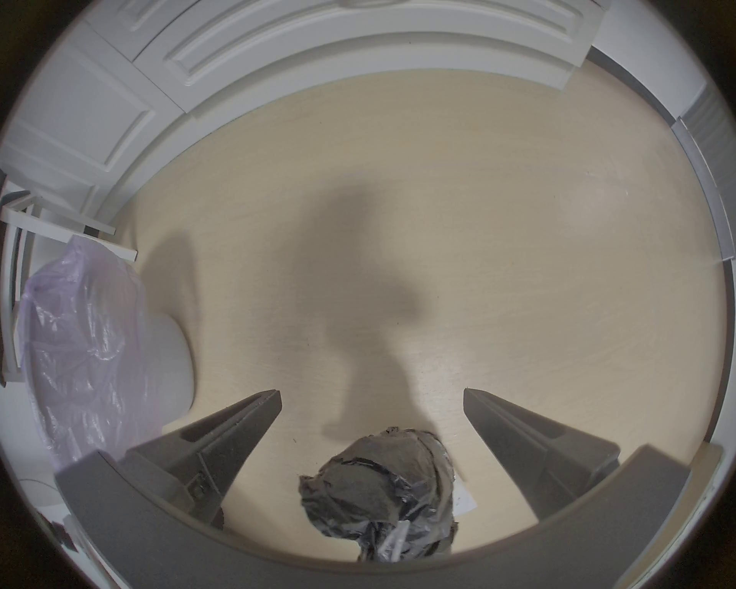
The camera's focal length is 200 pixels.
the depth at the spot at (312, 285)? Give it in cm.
21.2
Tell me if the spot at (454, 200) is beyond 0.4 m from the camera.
No
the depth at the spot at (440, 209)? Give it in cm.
20.0
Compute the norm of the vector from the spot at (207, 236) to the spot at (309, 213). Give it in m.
0.182
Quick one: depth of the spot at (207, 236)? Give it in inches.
9.9
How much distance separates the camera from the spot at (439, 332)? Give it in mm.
185
